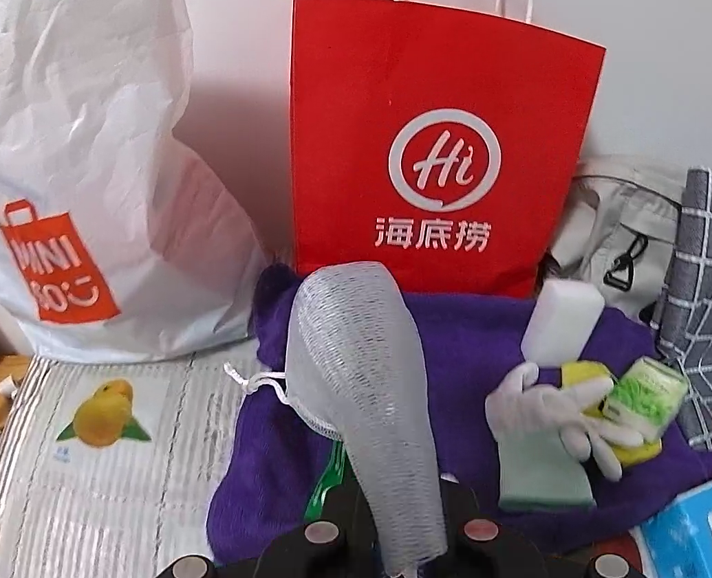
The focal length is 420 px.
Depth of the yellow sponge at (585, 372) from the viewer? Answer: 0.315 m.
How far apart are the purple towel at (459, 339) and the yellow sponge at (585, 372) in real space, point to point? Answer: 0.117 m.
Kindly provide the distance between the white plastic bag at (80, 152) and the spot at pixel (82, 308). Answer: 0.116 m.
